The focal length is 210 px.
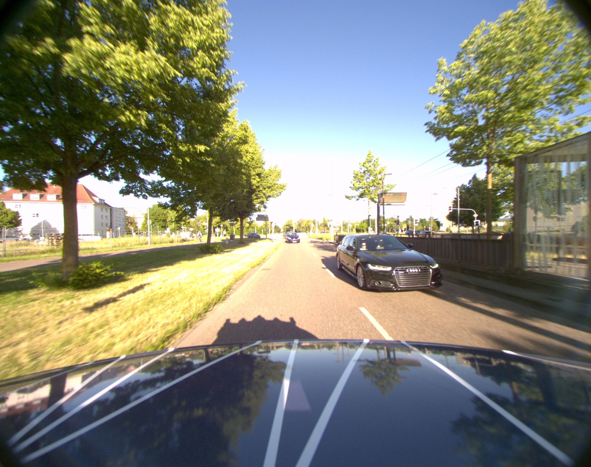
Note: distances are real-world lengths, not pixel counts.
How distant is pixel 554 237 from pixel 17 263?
22081 mm

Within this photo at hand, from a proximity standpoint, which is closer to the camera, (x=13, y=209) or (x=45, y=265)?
(x=45, y=265)

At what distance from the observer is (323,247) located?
2022 centimetres

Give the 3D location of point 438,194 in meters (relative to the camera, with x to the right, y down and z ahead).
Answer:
(18.05, -5.25, 26.46)

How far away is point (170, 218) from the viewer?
7012 cm

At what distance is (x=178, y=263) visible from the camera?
36.4 feet

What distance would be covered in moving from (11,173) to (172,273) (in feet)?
19.4

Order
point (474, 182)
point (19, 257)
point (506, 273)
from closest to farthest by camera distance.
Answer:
point (506, 273)
point (19, 257)
point (474, 182)

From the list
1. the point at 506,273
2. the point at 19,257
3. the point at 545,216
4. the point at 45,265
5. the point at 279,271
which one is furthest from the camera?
the point at 19,257

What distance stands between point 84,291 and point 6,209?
82.0 metres

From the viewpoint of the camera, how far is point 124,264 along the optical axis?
11.1 m

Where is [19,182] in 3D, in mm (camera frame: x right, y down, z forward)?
(-9597, -1823, 7184)

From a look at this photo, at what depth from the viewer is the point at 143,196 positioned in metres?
9.54

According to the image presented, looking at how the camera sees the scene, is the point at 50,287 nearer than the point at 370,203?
Yes

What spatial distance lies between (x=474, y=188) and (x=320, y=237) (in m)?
33.3

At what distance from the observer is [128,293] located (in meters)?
5.89

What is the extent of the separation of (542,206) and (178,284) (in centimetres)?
937

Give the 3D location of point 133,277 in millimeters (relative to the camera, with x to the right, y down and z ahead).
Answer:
(-6119, 1573, 7784)

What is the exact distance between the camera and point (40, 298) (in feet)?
18.0

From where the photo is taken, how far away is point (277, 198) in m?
25.2

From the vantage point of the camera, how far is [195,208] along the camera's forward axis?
12839 millimetres

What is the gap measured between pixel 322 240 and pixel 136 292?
2834 centimetres

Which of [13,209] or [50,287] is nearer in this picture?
[50,287]
